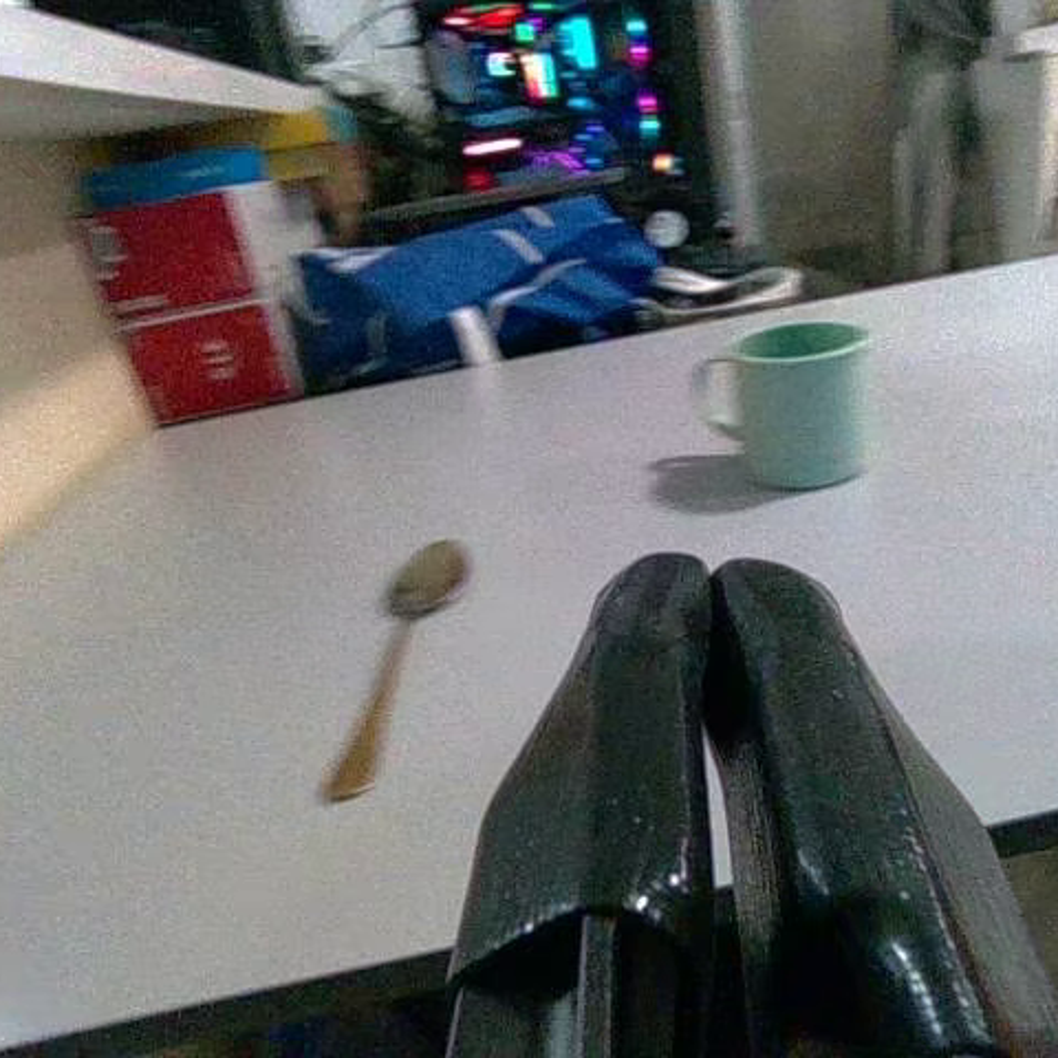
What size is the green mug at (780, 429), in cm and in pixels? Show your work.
Real size ~ 9.9 cm
Edge pixels: (780, 327), (780, 486)
Apparent size = 486 - 327 = 159 px
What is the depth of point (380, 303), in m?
0.875
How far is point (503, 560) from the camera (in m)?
0.499
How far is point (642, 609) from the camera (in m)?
0.086
